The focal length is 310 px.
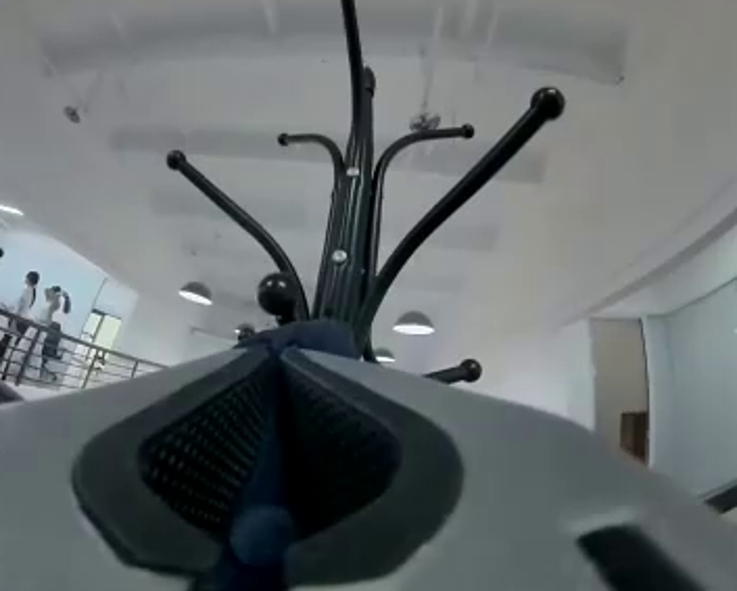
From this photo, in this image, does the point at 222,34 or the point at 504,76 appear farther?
the point at 504,76

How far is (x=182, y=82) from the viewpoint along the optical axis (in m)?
2.094

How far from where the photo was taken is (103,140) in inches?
107.05

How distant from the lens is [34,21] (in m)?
1.057

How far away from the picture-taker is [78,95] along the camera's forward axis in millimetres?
1980

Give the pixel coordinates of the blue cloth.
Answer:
(268, 535)

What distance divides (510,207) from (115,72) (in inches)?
179.78

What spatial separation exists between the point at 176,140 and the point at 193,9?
5.762 feet

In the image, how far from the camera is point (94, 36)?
1419mm

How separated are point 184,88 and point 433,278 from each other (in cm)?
428.3

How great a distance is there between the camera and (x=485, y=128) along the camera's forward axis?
8.599ft

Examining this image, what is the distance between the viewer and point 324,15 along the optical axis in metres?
1.628

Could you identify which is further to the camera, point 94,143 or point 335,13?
point 94,143

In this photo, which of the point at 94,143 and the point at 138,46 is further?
the point at 94,143

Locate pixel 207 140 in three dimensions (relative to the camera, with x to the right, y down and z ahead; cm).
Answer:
(-175.3, -167.5, 289.5)

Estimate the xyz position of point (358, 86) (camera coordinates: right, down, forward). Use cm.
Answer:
(-0.1, -23.1, 30.8)

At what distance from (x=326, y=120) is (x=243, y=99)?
2.734 feet

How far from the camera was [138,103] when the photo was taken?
2.270 meters
